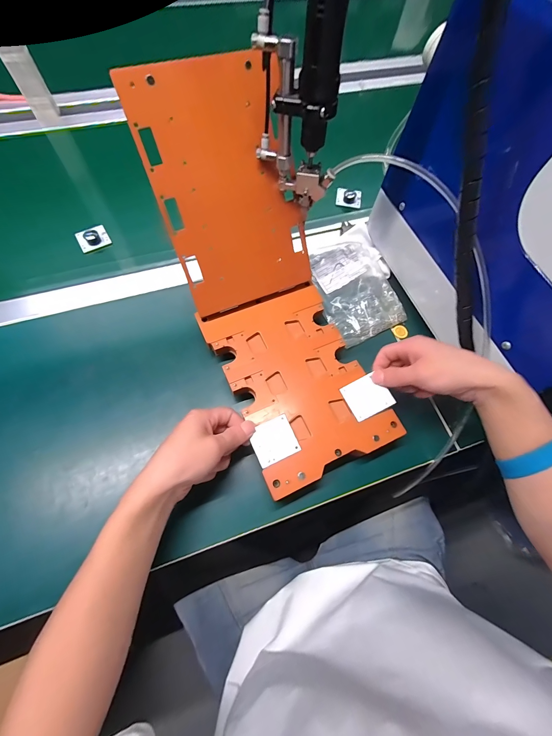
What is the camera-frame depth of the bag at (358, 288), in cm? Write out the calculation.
Opposite edges: (329, 247), (373, 337)
Real span parallel to the image plane ≈ 14.5 cm
Span in pixels = sqrt((373 - 329)^2 + (337 - 247)^2) = 100 px
Focal length ≈ 300 px
Distance = focal length * real span / span in pixels = 300 * 14.5 / 100 = 43.5 cm
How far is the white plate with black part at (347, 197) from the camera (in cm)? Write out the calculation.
Opposite edges: (336, 197), (361, 200)
Real span parallel to the image plane ≈ 4.6 cm
Span in pixels = sqrt((361 - 336)^2 + (200 - 197)^2) = 25 px
Distance = focal length * real span / span in pixels = 300 * 4.6 / 25 = 55.2 cm
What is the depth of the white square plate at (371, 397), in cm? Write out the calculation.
Opposite edges: (350, 410), (388, 389)
Real span parallel to the image plane ≈ 5.0 cm
Span in pixels = sqrt((388 - 350)^2 + (410 - 389)^2) = 43 px
Distance = focal length * real span / span in pixels = 300 * 5.0 / 43 = 34.9 cm
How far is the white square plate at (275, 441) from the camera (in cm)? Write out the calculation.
Opposite edges: (253, 450), (293, 431)
Real span parallel to the image plane ≈ 4.8 cm
Span in pixels = sqrt((293 - 253)^2 + (450 - 431)^2) = 44 px
Distance = focal length * real span / span in pixels = 300 * 4.8 / 44 = 32.7 cm
